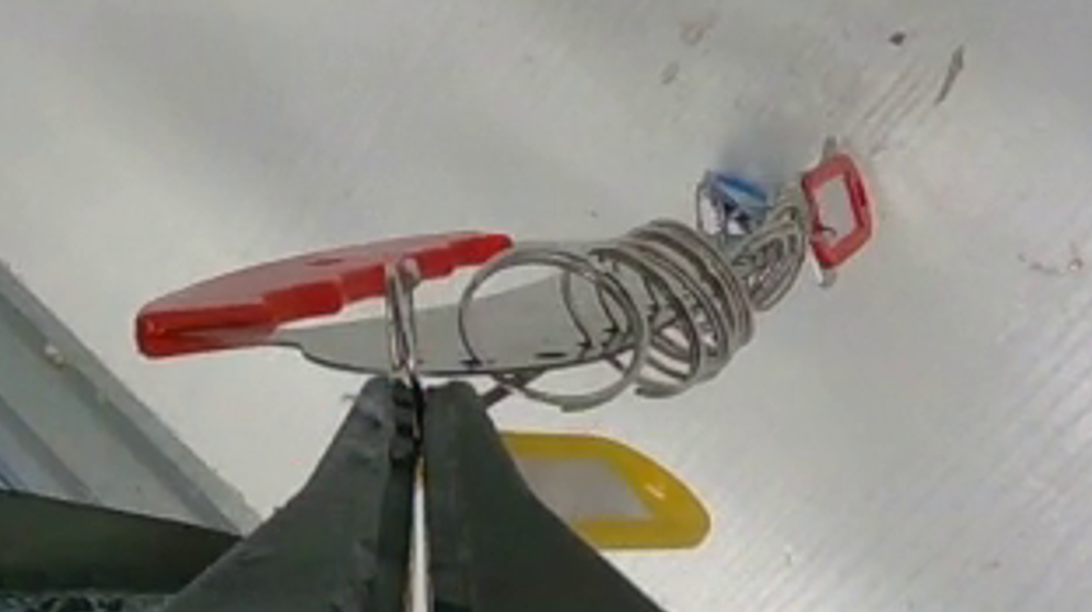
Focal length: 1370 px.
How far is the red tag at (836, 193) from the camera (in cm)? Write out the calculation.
Physical span ≈ 2.8 cm
Endpoints: (831, 155), (845, 259)
Span in the image = √((845 - 831)² + (259 - 155)²) = 105 px
Depth = focal length · physical span / span in the image = 1370 · 2.8 / 105 = 36.5 cm
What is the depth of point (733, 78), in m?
0.371
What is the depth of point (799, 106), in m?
0.365
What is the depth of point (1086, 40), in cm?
33.7
